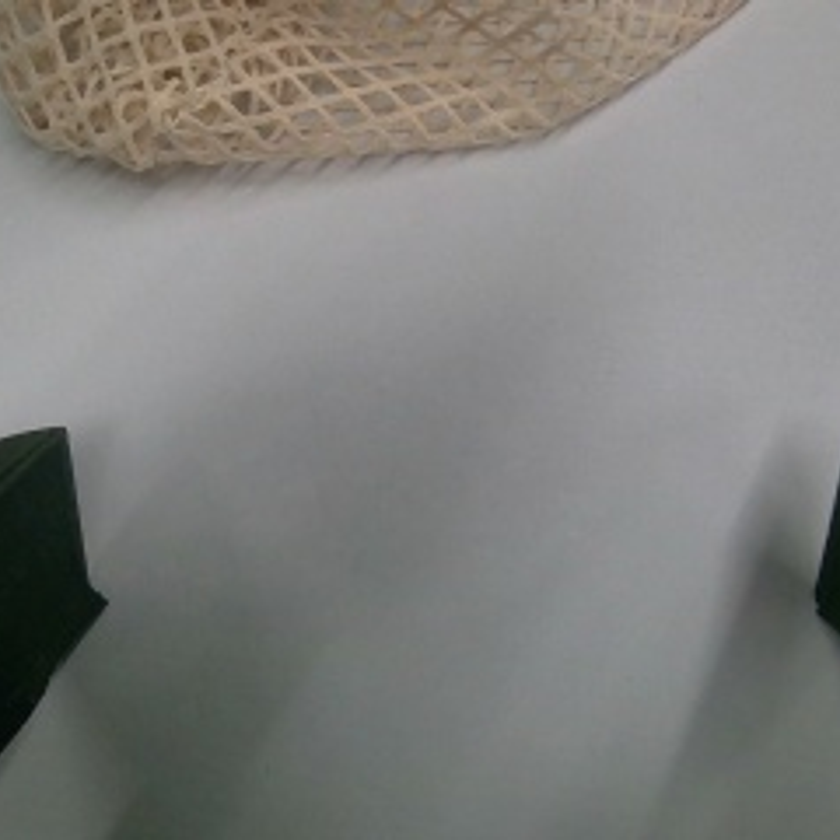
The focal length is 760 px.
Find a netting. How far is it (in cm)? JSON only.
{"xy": [148, 82], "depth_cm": 11.3}
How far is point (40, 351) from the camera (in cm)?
11.4
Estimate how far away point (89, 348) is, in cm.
11.4
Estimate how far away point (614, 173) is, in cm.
12.7
